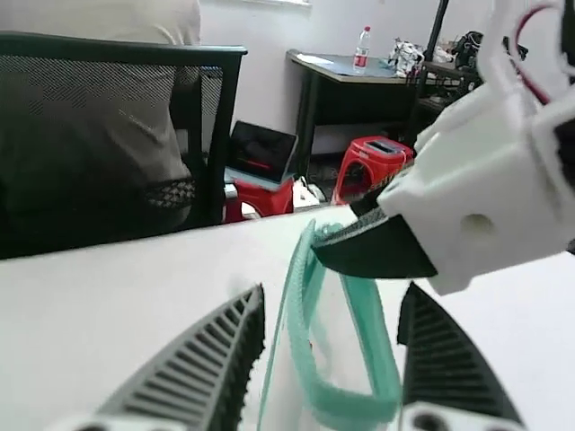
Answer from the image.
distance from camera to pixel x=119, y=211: 757 millimeters
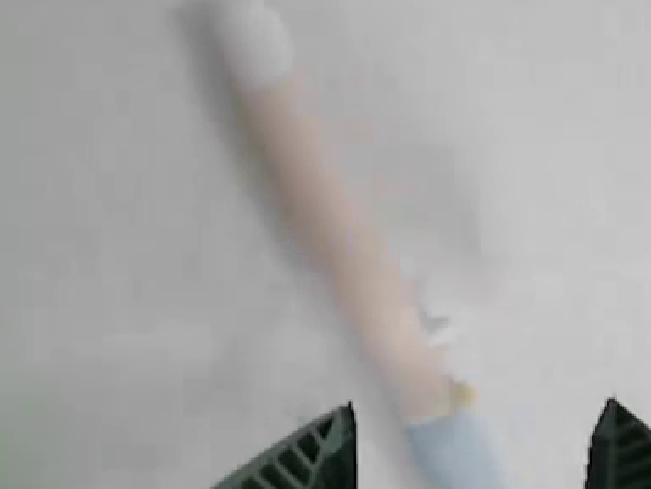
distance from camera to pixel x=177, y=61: 152 millimeters
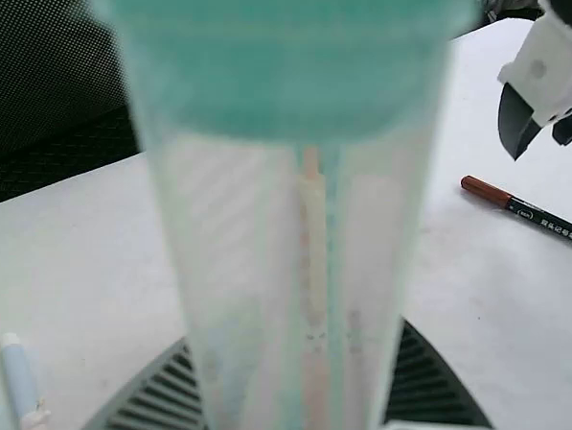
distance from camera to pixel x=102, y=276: 319 millimeters
